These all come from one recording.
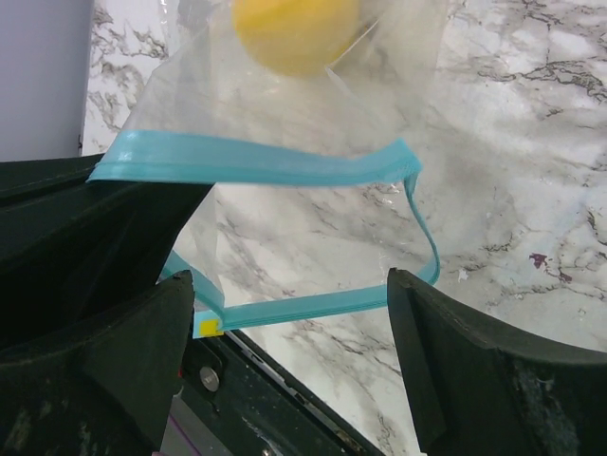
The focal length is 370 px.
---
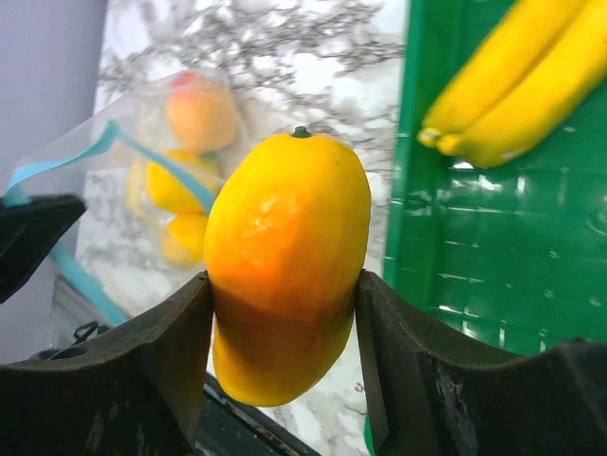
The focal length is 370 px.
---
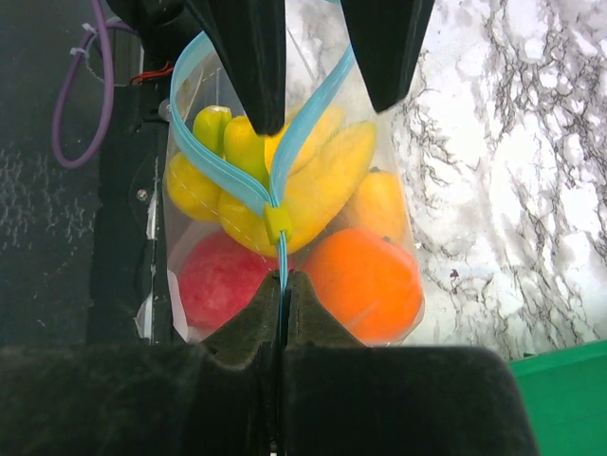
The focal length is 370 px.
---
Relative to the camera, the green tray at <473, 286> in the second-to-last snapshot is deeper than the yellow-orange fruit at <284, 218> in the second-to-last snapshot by 164 millimeters.
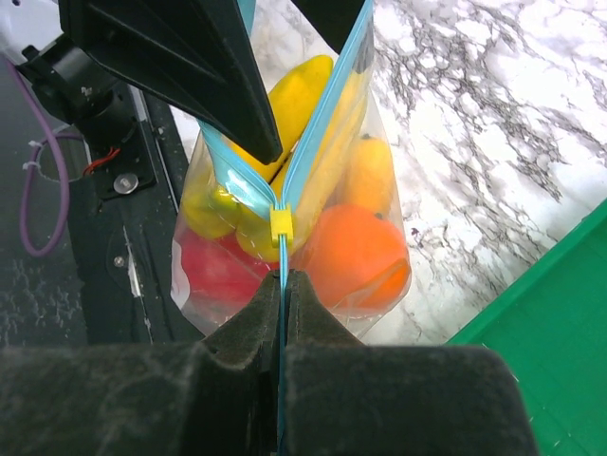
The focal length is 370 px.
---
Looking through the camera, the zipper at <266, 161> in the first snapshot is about 106 millimeters away.
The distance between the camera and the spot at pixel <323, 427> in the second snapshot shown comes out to 358 millimeters.
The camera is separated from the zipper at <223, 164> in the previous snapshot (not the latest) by 140 millimeters.
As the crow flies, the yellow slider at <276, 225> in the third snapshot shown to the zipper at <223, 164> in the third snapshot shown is 32 millimeters.
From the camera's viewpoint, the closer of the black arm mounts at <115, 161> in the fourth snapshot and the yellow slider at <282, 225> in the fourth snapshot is the yellow slider.
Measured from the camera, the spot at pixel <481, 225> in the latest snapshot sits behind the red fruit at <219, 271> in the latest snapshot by 233 millimeters.
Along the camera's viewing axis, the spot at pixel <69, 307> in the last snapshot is 398 millimeters out.
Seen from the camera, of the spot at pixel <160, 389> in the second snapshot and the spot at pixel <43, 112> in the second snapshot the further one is the spot at pixel <43, 112> in the second snapshot.
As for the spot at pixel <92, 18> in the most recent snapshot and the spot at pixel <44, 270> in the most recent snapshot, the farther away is the spot at pixel <44, 270> in the most recent snapshot.
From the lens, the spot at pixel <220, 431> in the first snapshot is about 436 millimeters away.
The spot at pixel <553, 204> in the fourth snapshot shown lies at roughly 418 millimeters from the camera.
